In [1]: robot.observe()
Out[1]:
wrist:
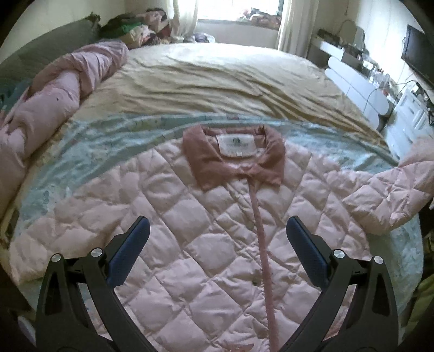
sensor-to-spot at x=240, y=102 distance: 54.6 cm.
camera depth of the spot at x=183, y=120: 45.8 cm.
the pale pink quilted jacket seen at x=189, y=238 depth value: 26.1 cm.
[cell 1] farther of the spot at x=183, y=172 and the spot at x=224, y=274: The spot at x=183, y=172.
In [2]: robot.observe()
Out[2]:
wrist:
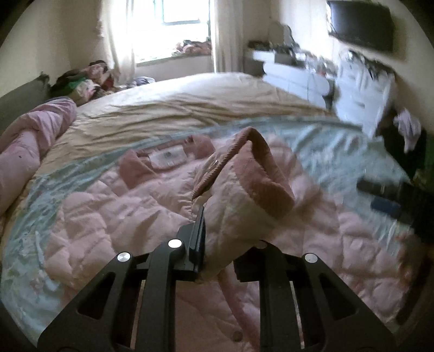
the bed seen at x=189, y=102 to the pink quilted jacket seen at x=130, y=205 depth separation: 49.6 cm.
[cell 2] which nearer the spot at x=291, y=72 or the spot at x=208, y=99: The spot at x=208, y=99.
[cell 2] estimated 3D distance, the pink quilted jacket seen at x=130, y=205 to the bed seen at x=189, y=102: 63.4 cm.
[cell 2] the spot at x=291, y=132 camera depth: 50.5 cm.
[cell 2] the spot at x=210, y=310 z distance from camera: 15.3 cm.
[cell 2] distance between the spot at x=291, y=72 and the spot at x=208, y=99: 138.1 cm.
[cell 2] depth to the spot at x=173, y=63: 218.3 cm.
